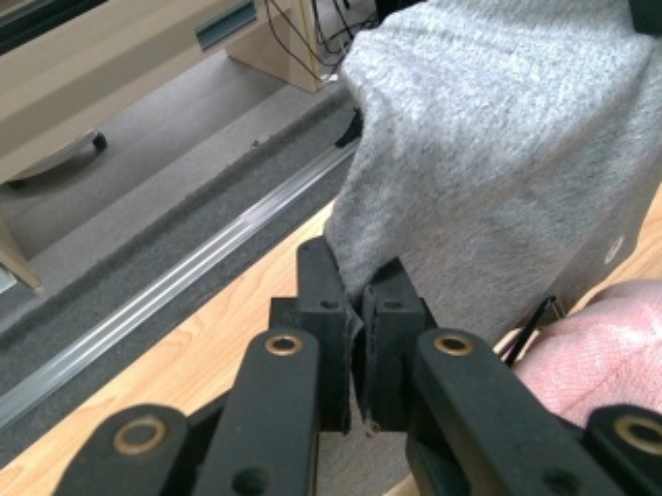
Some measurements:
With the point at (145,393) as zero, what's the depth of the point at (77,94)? 723 mm
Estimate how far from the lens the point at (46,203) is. 1481 mm
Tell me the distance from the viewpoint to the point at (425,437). 75 mm
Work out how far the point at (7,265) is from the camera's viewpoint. 1148 mm
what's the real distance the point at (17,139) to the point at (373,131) 1260 mm
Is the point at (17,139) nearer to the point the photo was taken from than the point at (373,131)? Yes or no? no
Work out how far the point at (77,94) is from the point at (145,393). 1014 mm
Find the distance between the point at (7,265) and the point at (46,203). 404 mm
